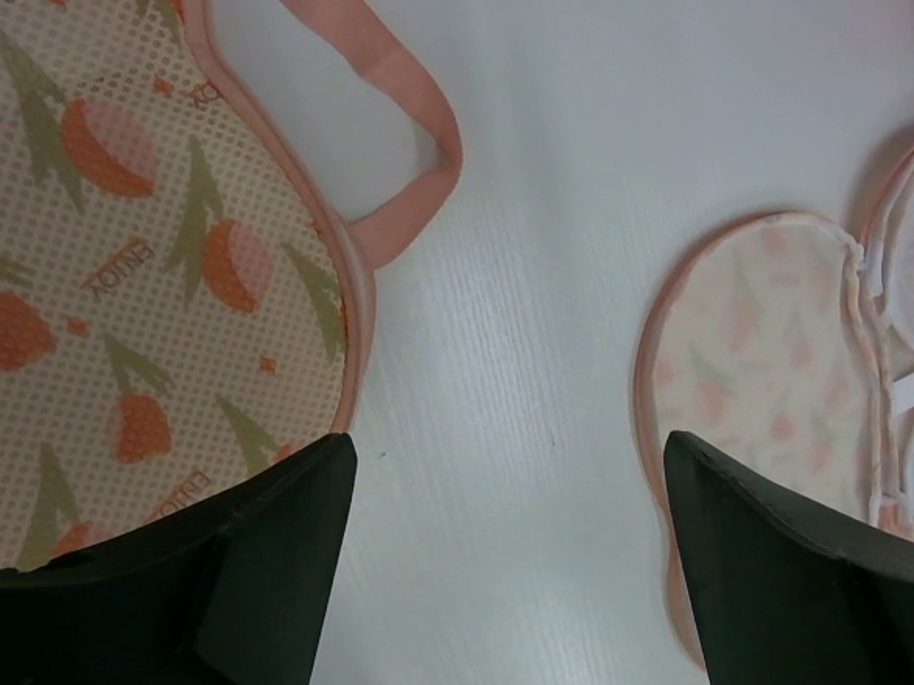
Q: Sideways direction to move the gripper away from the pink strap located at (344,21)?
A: Right.
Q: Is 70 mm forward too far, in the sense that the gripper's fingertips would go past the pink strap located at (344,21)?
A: Nope.
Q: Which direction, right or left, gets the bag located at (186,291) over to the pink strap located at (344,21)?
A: Right.
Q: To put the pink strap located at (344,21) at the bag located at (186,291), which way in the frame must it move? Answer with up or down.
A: Down.
